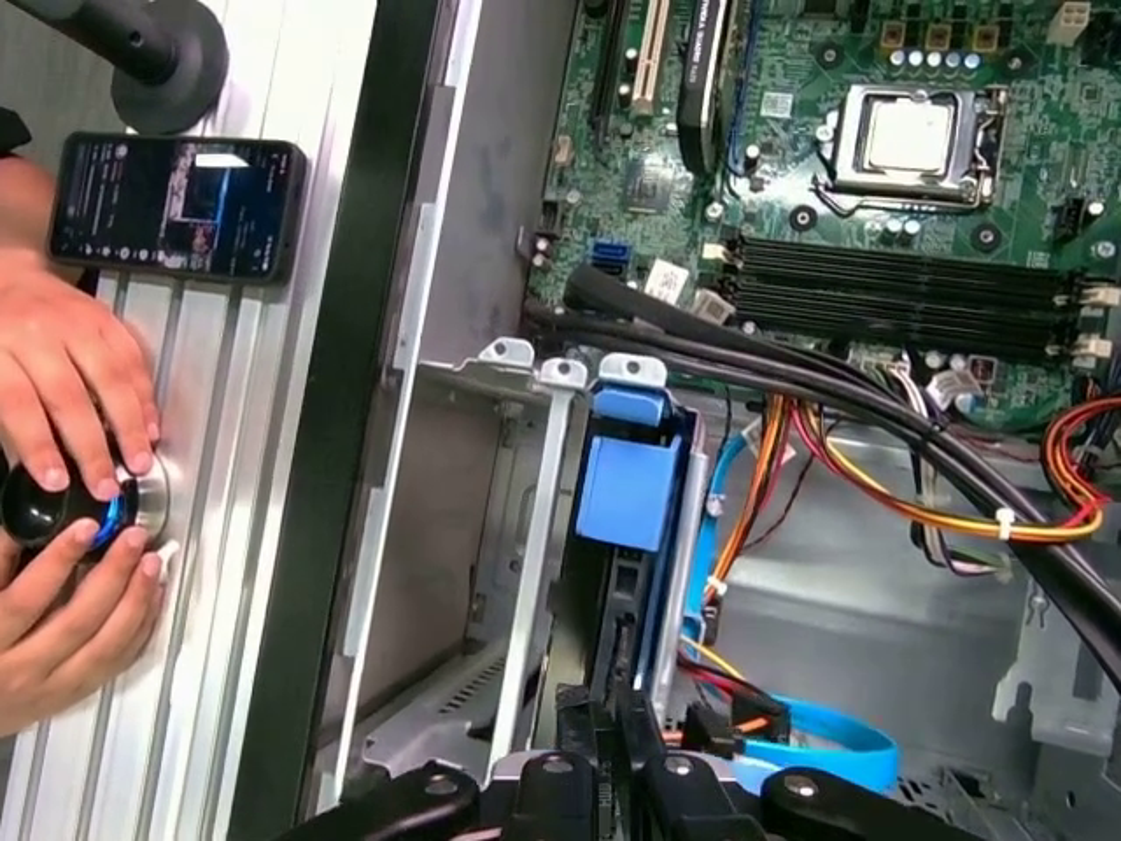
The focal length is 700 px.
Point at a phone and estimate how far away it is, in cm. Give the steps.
Pixel: (177, 209)
Endpoints: (172, 271), (185, 136)
Size in the image = sqrt((185 - 172)^2 + (271 - 136)^2) = 136 px
Physical size ≈ 7.7 cm
Depth = focal length * physical size / size in the image = 700 * 7.7 / 136 = 39.6 cm
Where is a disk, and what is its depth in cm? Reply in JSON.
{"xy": [631, 508], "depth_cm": 17.6}
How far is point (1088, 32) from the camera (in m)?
0.286
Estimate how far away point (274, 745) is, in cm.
17.6
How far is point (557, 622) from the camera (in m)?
0.183
